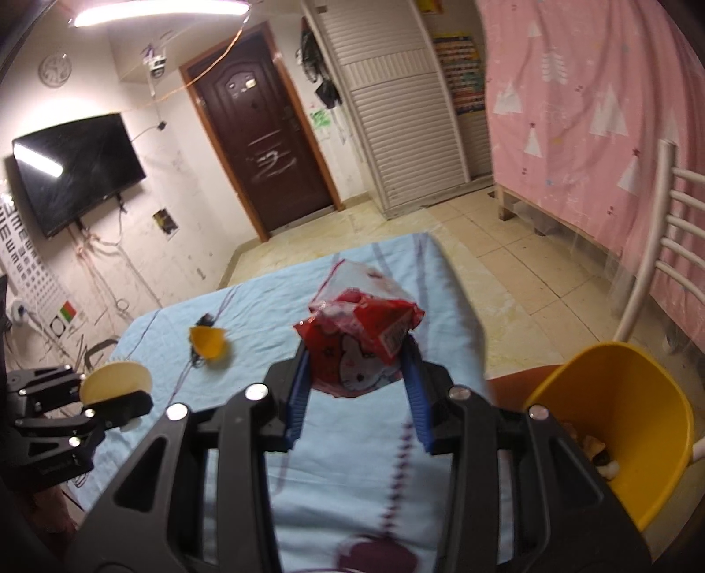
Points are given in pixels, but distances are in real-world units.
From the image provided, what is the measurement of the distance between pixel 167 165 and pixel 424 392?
2.404 m

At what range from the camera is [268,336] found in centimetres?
25.3

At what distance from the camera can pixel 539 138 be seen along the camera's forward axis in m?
0.931

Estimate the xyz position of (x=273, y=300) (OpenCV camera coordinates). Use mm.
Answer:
(-94, 25, 297)

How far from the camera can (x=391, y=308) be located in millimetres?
103

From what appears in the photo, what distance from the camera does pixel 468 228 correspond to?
161.8 centimetres

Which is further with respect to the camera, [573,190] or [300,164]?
[300,164]

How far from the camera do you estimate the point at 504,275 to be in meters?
1.207

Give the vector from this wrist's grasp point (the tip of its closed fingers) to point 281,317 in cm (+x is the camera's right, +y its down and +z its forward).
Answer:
(-7.9, 0.4, 14.1)

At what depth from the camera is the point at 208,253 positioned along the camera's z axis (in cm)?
203.2

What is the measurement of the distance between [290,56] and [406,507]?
103.68 inches

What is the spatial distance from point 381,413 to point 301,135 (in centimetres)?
255.4

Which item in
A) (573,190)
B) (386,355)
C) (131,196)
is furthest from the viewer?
(131,196)

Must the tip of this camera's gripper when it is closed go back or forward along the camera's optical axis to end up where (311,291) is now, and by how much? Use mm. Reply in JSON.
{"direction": "forward", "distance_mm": 155}

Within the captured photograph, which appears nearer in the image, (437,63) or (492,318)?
(492,318)

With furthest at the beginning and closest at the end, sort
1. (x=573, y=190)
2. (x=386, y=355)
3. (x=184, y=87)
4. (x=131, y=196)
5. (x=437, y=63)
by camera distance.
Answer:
(x=184, y=87) → (x=437, y=63) → (x=131, y=196) → (x=573, y=190) → (x=386, y=355)

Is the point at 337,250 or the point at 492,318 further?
the point at 337,250

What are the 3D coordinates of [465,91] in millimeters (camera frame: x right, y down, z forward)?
(822, -1414, 1589)

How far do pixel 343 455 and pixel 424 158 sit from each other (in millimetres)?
2017

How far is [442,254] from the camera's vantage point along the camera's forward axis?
274 millimetres

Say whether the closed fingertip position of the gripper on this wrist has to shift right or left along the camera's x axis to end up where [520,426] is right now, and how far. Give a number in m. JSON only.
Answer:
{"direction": "right", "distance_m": 0.049}

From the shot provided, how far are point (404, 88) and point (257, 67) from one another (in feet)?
4.581

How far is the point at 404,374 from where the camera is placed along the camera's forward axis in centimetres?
10.2

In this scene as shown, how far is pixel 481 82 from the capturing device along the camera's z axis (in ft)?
5.076

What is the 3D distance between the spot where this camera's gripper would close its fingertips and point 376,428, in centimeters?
6.0

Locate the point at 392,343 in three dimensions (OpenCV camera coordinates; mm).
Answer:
(14, 25, 102)

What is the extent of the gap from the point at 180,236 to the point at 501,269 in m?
2.112
